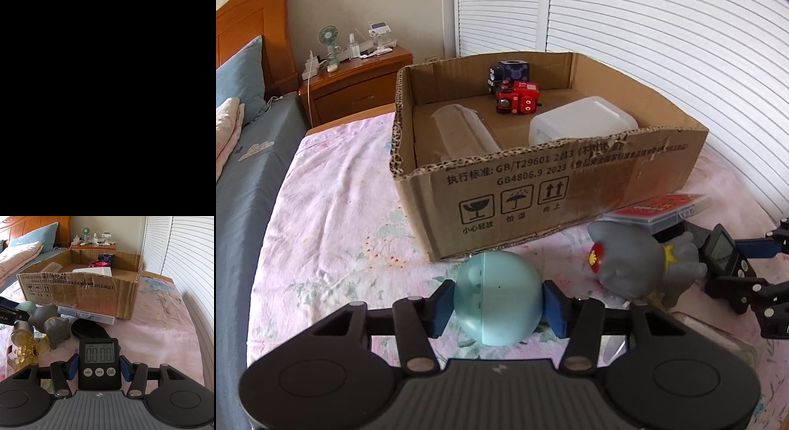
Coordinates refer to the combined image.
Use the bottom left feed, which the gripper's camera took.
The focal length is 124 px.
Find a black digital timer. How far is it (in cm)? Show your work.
Location: (99, 364)
Edges: (78, 363), (120, 362)
Span in the image = sqrt((120 - 78)^2 + (363 - 362)^2) = 42 px
True span ≈ 3.9 cm
Distance from the camera = focal length * true span / span in the image = 124 * 3.9 / 42 = 11.5 cm
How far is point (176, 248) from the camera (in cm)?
44.3
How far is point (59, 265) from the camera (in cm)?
26.8
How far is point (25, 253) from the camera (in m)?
0.74
